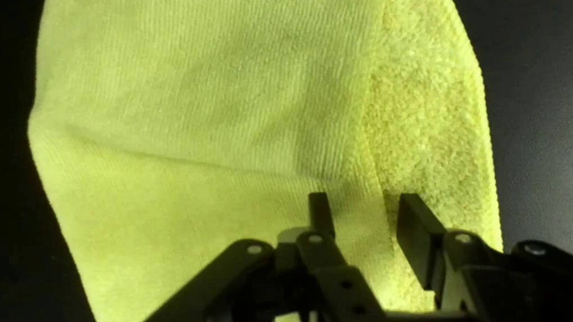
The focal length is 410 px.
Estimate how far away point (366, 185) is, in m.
0.164
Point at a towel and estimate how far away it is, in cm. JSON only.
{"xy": [256, 81], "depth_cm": 15.8}
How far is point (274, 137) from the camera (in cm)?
16.0
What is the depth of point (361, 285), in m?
0.097
